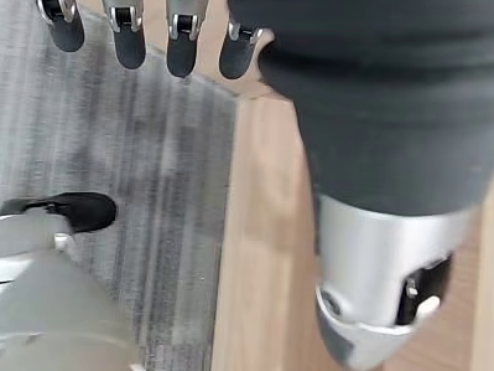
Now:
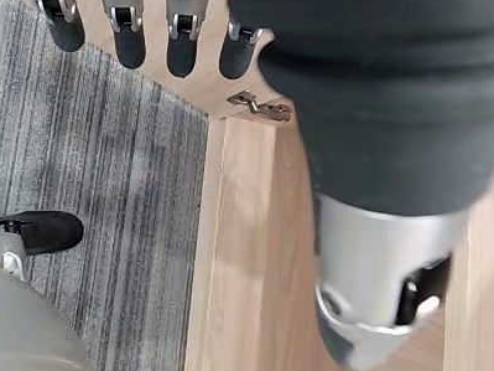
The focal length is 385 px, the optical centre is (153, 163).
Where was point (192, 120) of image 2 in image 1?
[222, 101]
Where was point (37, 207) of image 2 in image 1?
[74, 189]
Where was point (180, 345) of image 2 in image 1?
[209, 319]
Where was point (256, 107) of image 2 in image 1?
hidden
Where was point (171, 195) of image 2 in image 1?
[200, 176]
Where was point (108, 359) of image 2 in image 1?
[142, 330]
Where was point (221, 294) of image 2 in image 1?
[250, 271]
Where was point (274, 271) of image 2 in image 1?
[302, 248]
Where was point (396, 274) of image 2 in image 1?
on the gripper
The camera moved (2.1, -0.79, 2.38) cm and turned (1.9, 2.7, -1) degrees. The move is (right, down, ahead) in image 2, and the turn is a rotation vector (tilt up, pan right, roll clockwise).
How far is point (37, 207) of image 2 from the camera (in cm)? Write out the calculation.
In image 1: (74, 189)
Lens distortion: small
With the camera's turn undone = (74, 189) rotated by (-1.9, -2.7, 1) degrees = (54, 201)
Disparity in x = 54 - 37 = 17 px
Pixels from centre = 54 - 153 = -99 px
Depth = (focal length * move right - pixels from centre * move ahead) / disparity = (385 * 2.1 - (-99) * 2.38) / 17 = (808.5 - (-235.62)) / 17 = 1044.12 / 17 = 61.4 cm
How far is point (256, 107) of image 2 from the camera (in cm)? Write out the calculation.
In image 1: hidden, so can't triangulate
Depth: about 60.7 cm
